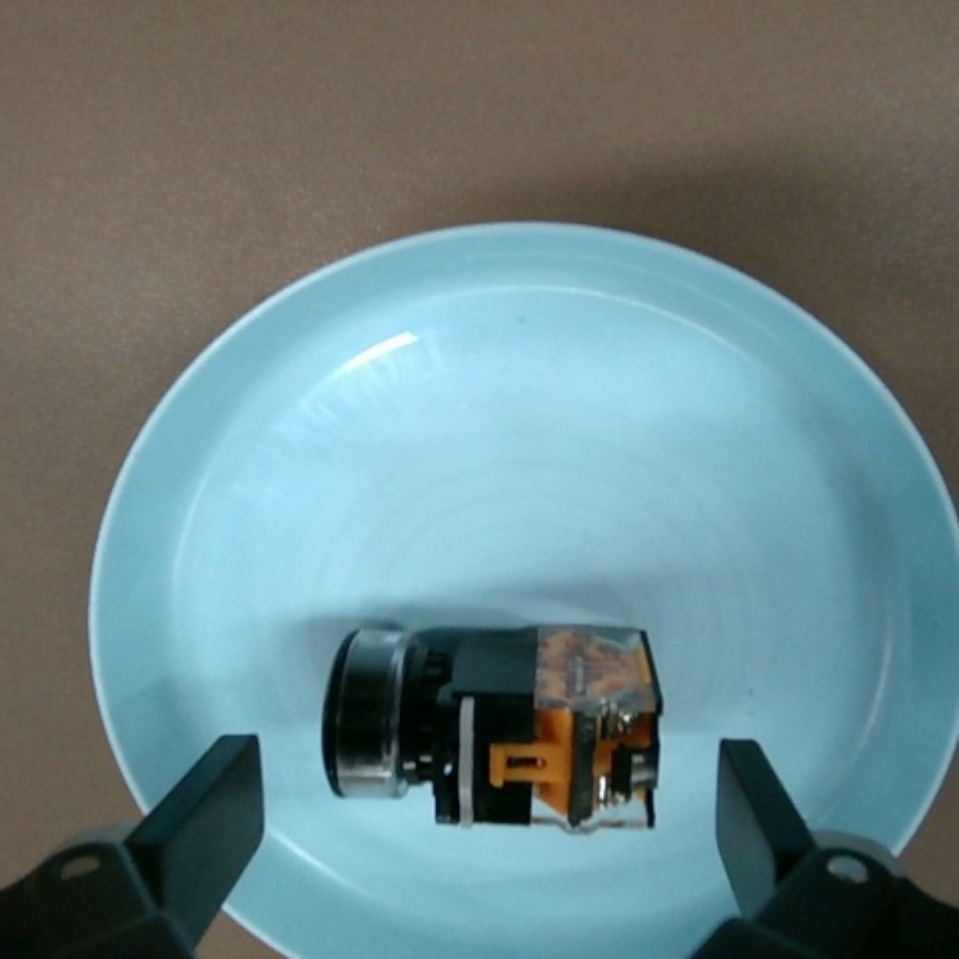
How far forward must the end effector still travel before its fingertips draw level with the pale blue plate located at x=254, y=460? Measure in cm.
0.7 cm from the fingertips.
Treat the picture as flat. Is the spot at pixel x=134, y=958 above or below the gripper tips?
The spot at pixel x=134, y=958 appears below the gripper tips in the picture.
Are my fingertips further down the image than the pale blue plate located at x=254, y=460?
Yes.
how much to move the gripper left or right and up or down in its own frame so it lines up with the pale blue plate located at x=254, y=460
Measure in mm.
The gripper should go 50 mm to the left and 68 mm up.
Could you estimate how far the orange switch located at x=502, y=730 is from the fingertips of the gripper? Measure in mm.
The orange switch located at x=502, y=730 is 23 mm away.
